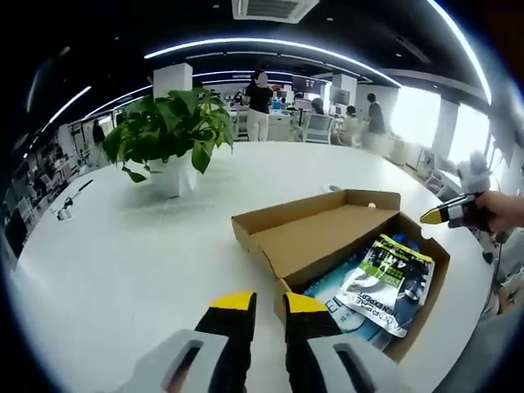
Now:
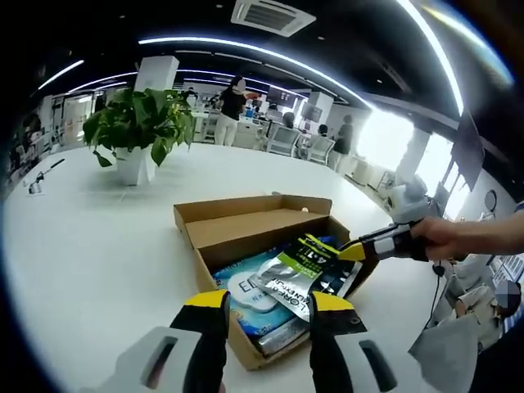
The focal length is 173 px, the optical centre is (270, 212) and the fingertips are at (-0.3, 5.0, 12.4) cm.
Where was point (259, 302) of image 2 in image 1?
[347, 322]
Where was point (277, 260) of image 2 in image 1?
[359, 271]
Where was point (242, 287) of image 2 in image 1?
[329, 308]
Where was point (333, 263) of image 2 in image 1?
[412, 265]
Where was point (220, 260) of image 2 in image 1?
[302, 279]
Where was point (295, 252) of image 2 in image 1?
[376, 258]
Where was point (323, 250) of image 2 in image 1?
[401, 252]
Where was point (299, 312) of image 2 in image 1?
[389, 327]
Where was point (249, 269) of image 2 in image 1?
[333, 285]
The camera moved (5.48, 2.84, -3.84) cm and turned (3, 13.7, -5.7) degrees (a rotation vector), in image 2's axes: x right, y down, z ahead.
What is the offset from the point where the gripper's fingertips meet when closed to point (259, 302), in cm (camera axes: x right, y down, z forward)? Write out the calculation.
In image 1: (347, 322)
Lens distortion: too large to triangulate
Depth by eye ≈ 21.2 cm
Right of the camera ≈ -1.5 cm
Down from the camera ≈ 12.2 cm
Offset = (right, down, depth) − fingertips = (-1.5, 12.2, 21.2) − (-0.3, 5.0, 12.4) = (-1.2, 7.2, 8.8) cm
Is that point where the fingertips would close? no
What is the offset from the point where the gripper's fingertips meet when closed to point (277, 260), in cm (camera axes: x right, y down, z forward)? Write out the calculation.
In image 1: (359, 271)
Lens distortion: too large to triangulate
Depth by eye ≈ 27.6 cm
Right of the camera ≈ 1.2 cm
Down from the camera ≈ 7.9 cm
Offset = (right, down, depth) − fingertips = (1.2, 7.9, 27.6) − (-0.3, 5.0, 12.4) = (1.5, 2.9, 15.2) cm
Is that point where the fingertips would close? no
